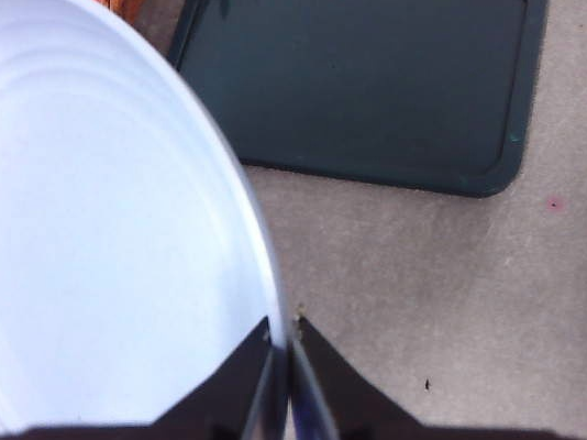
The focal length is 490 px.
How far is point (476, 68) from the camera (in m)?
0.341
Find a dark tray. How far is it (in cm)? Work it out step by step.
Location: (363, 76)
Opposite edges: (171, 40), (533, 90)
Apparent size = √((533 - 171)² + (90 - 40)²) = 365 px
Actual size ≈ 27.6 cm
Distance from the camera = focal length · actual size / apparent size = 490 · 27.6 / 365 = 37.1 cm
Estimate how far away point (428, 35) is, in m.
0.356
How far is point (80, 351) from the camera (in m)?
0.184
